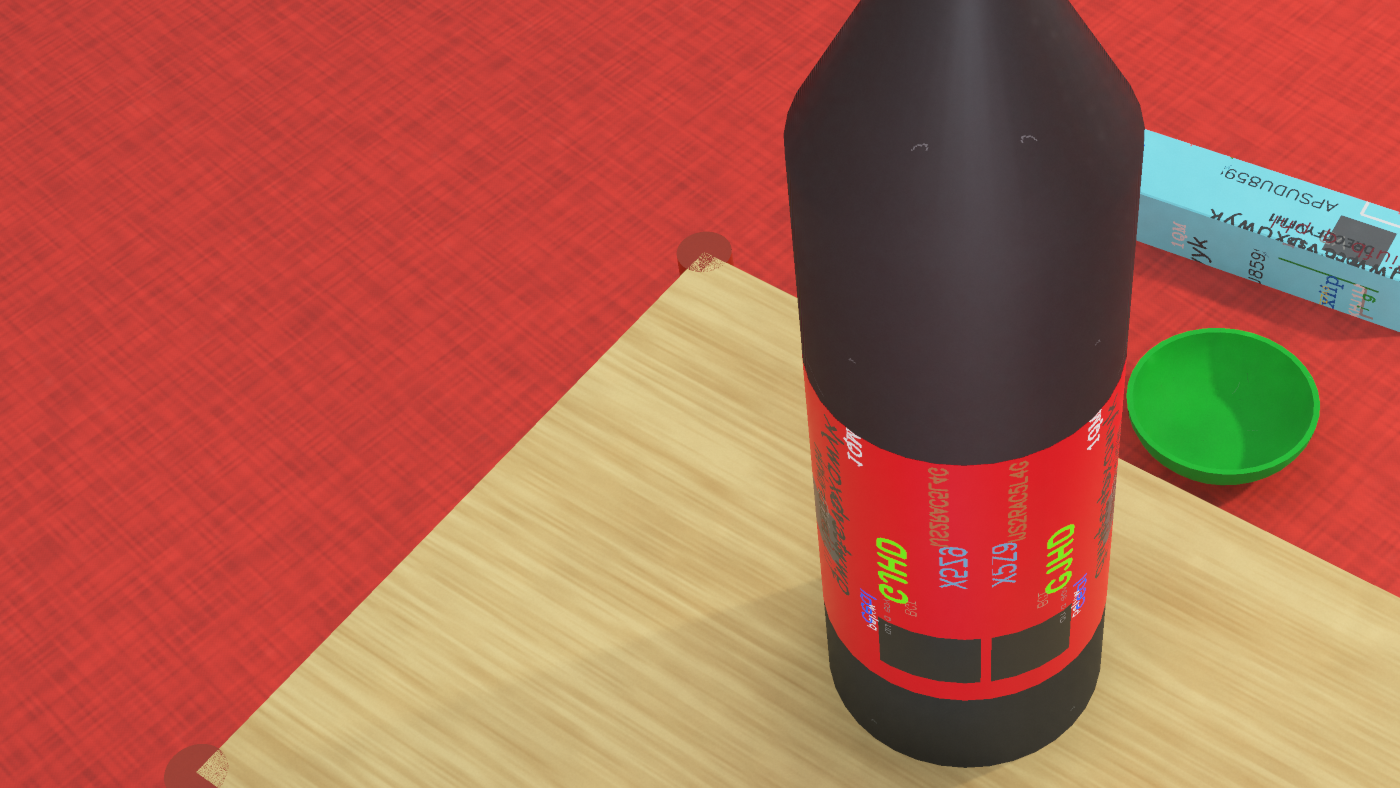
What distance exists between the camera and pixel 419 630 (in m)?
0.753

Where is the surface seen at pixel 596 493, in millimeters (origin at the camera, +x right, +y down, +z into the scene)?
(-36, 35, 783)

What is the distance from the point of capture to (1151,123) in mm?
1300

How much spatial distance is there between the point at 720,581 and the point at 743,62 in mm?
667

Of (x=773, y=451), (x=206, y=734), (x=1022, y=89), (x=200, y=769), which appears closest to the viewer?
(x=1022, y=89)

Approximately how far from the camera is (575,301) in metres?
1.253

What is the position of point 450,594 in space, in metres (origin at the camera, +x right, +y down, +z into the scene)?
(-0.085, 0.068, 0.761)

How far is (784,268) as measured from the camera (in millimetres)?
1254

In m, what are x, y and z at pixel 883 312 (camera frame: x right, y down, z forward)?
(0.045, -0.020, 0.544)

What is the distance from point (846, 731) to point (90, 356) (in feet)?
2.244

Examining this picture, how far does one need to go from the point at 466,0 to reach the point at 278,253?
0.763ft

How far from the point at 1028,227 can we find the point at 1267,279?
2.384 feet

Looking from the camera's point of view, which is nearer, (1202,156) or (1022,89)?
(1022,89)

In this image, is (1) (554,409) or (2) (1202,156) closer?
(1) (554,409)

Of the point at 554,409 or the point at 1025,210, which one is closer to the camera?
the point at 1025,210

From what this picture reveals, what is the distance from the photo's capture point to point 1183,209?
1.205 meters

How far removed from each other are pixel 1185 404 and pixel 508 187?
415 mm

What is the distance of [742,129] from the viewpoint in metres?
1.329

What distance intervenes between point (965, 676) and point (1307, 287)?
23.91 inches

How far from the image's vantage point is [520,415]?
1.204 m

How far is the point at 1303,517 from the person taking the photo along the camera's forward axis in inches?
43.92

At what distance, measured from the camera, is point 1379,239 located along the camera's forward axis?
117.6 centimetres

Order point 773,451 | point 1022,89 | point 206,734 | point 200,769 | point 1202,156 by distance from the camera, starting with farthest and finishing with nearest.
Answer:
point 1202,156 > point 206,734 > point 773,451 > point 200,769 > point 1022,89
